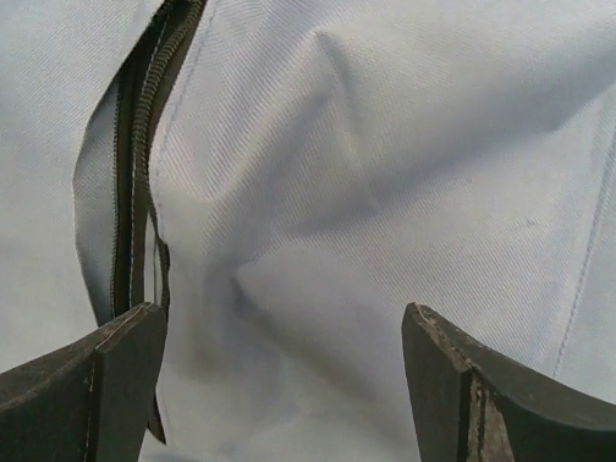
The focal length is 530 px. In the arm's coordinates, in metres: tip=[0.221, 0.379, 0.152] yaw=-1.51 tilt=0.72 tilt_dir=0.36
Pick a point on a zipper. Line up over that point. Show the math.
Zipper: pixel (150, 65)
Going straight down, the gripper lands at: (315, 281)
Offset right in the picture ≈ -0.045 m
Offset up in the picture ≈ 0.072 m
Picture right, in the arm's axes = (cos(yaw), sin(yaw)) = (cos(-1.51), sin(-1.51)) = (0.061, -0.998)
Picture up, in the arm's axes = (-sin(yaw), cos(yaw)) = (0.998, 0.061)
Move = offset right · picture right + offset up · picture up = -0.045 · (0.061, -0.998) + 0.072 · (0.998, 0.061) = (0.069, 0.049) m
Goal = tip + move = (0.221, 0.379) + (0.069, 0.049) = (0.290, 0.428) m
Length of the move = √(0.069² + 0.049²) = 0.085 m
Already lined up (within 0.02 m)? 0.085 ≥ 0.02, so no
